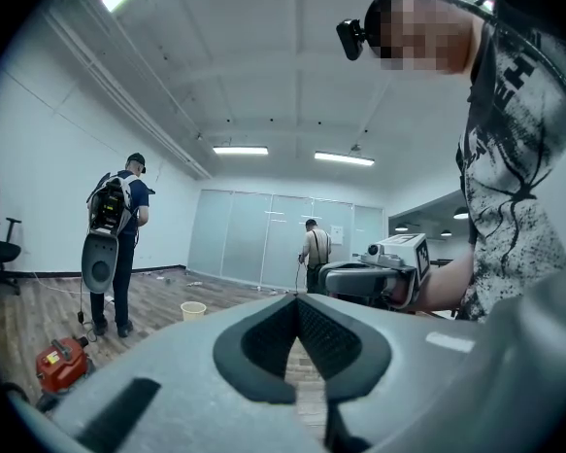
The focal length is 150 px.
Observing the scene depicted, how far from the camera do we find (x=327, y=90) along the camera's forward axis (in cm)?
203.7

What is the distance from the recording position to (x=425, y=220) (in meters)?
4.466

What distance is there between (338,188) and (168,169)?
444.8 centimetres

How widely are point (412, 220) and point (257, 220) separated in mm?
5963

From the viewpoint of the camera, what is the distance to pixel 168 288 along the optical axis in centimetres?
219.8

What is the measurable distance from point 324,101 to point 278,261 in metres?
3.693

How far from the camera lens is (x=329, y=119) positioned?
103.91 inches

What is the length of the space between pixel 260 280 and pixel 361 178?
391.7 centimetres

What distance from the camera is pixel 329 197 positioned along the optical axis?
3.748 meters

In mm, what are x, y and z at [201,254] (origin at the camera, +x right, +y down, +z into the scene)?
(-2267, 770, 3780)

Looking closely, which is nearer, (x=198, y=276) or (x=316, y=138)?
(x=316, y=138)

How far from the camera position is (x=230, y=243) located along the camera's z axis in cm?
375.3

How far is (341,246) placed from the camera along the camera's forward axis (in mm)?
3510

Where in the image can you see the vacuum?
(61, 362)

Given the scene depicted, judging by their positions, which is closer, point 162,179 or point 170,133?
point 170,133

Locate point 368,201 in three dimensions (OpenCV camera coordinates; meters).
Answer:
(2.348, -0.684, 3.631)

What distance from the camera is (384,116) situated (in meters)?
2.178

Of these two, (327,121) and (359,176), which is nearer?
(327,121)
